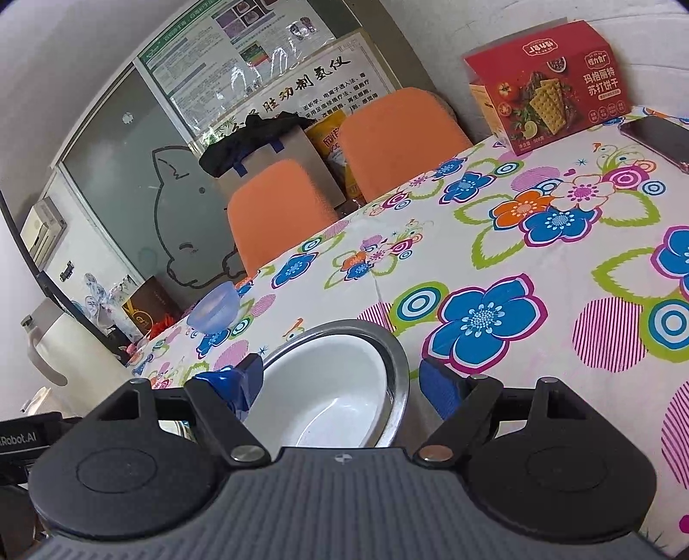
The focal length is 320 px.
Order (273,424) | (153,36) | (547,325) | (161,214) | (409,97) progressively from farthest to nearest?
(161,214) > (153,36) > (409,97) > (273,424) > (547,325)

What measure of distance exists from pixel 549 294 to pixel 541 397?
148 mm

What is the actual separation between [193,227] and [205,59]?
894mm

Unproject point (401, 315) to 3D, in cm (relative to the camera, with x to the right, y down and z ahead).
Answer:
(4.8, 2.9, 27.3)

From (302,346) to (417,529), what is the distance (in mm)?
190

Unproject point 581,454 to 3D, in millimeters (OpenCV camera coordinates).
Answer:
(49, 35, 45)

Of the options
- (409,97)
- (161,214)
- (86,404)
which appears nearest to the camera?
(86,404)

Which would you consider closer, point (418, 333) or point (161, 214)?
point (418, 333)

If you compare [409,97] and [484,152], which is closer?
[484,152]

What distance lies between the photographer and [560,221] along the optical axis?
237 millimetres

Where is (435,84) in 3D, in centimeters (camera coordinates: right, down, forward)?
(40.0, -87.8, 119.6)

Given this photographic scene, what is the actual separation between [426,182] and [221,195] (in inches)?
51.19

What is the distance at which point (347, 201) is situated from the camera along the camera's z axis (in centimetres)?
125.9

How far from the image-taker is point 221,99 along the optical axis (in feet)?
4.089

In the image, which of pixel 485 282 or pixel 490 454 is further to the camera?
pixel 485 282

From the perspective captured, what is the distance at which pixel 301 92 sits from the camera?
4.084 ft

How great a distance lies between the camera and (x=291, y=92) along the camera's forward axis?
1244 millimetres

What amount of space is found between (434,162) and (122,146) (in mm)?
1600

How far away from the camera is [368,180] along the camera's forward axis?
0.953 meters

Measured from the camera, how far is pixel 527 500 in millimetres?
38

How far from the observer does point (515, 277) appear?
0.736 feet

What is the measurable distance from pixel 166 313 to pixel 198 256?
38.6 centimetres

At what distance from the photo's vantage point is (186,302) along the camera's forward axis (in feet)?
5.981
